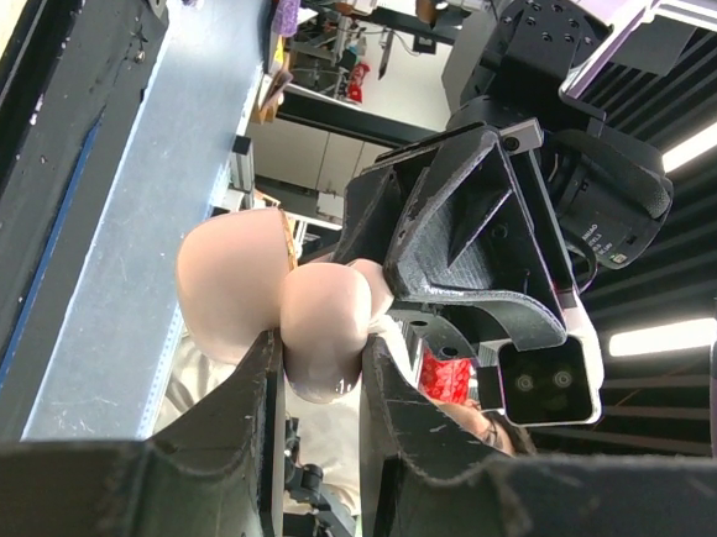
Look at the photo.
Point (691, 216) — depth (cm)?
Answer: It's about 315 cm away.
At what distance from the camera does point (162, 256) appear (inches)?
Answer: I'd say 23 in.
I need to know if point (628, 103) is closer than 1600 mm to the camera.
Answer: No.
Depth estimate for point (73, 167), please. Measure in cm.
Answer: Depth: 32 cm.
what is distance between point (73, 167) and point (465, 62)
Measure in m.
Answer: Looks like 0.92 m.
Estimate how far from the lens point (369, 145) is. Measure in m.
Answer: Approximately 4.82 m.
